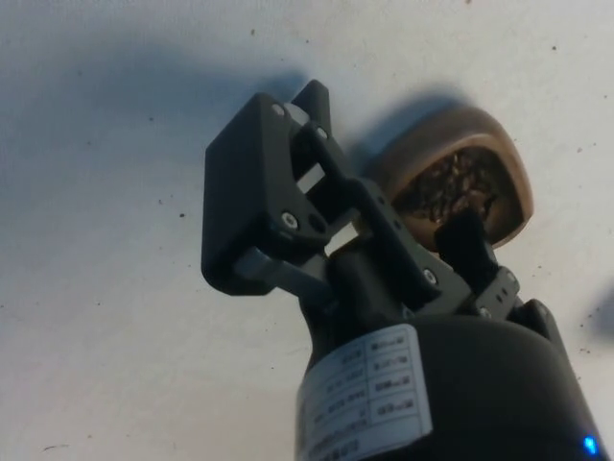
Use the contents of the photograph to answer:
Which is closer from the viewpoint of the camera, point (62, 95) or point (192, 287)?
point (62, 95)

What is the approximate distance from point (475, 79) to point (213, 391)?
0.25 m

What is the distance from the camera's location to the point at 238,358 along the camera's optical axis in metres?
0.36

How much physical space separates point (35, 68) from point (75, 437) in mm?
268

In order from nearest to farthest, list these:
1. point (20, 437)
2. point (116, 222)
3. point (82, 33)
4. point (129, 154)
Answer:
point (82, 33), point (129, 154), point (116, 222), point (20, 437)

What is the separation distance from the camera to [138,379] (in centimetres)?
35.6

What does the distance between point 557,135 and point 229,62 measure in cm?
16.2

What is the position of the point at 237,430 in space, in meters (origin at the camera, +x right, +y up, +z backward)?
(-0.052, -0.138, -0.426)

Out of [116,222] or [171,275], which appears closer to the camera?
[116,222]

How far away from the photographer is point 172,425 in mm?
403

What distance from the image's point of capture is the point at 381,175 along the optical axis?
0.840 feet

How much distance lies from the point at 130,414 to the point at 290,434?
4.95 inches

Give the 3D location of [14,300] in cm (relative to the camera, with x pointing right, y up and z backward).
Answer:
(-14.4, -2.9, -28.7)

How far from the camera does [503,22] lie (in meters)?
0.23

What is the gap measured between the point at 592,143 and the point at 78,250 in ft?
0.83

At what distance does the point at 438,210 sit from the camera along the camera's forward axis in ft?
0.95

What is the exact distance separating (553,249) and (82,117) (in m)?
0.27

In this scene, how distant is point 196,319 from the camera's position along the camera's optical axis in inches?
12.84

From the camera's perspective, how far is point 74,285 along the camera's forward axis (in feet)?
0.95

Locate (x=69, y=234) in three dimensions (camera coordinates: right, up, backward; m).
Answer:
(-0.108, 0.003, -0.265)

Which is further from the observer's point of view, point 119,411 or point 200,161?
point 119,411

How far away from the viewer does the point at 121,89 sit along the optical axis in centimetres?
22.0

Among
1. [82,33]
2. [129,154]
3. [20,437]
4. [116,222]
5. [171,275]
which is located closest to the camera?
[82,33]
